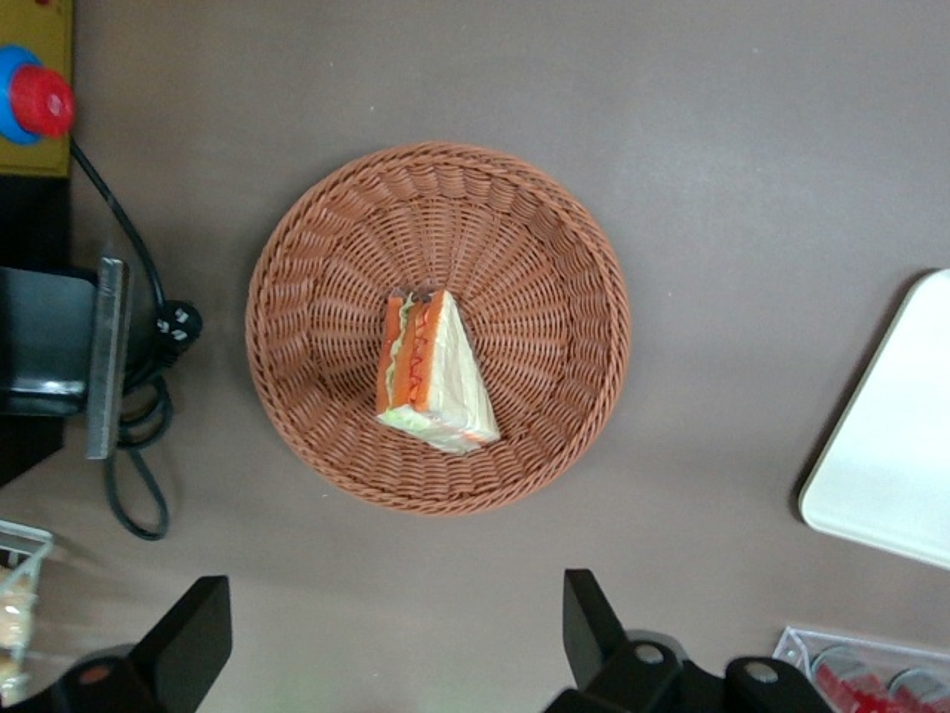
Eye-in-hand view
Express the location of the sandwich relative to the camera as a 3D vector in millimetres, with the axes being x right, y down, z forward.
(-31, 17, 376)
